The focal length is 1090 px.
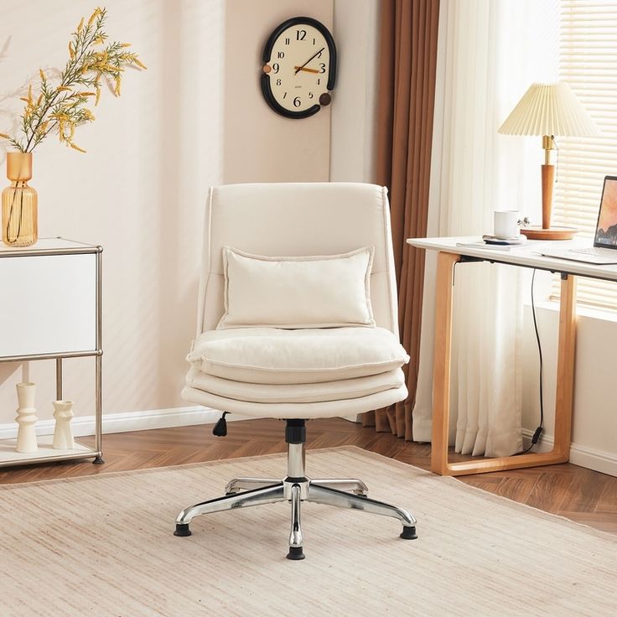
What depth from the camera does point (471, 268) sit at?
13.2 ft

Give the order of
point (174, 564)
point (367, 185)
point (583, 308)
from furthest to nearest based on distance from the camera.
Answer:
point (583, 308) > point (367, 185) > point (174, 564)

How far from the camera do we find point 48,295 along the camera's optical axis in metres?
3.68

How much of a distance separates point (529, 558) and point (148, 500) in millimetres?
1180

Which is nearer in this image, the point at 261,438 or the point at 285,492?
the point at 285,492

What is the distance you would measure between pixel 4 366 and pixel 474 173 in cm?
187

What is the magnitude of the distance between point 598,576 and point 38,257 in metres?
2.05

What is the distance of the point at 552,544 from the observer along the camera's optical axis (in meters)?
2.98

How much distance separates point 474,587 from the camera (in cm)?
265

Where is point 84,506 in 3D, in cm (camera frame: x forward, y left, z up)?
(327, 68, -60)

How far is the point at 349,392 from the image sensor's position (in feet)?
9.34

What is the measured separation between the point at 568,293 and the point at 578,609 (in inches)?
60.3

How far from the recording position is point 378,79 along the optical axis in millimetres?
4422

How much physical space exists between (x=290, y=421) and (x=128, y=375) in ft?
4.90

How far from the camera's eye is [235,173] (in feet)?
14.6

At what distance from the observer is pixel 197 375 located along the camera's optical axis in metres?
2.94

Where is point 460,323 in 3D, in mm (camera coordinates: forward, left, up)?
(4066, -570, -55)

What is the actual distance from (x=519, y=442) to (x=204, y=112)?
1.78m

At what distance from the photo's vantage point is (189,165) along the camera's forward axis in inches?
171

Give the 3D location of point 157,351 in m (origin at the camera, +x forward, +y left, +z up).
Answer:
(4.35, 0.61, -0.17)

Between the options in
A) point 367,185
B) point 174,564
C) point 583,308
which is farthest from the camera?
point 583,308

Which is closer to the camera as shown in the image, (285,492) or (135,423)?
(285,492)

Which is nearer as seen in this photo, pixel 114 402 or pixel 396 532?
pixel 396 532
